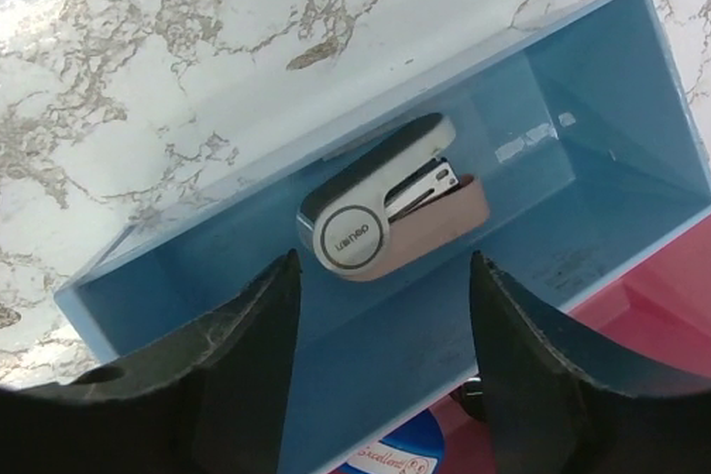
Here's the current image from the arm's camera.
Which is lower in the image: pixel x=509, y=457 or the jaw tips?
pixel x=509, y=457

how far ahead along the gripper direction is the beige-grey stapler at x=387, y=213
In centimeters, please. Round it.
3 centimeters

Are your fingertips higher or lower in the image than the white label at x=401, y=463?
higher

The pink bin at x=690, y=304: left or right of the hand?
right

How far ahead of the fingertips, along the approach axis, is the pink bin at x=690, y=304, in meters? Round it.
0.02 meters

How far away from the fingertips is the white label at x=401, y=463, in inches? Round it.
3 inches

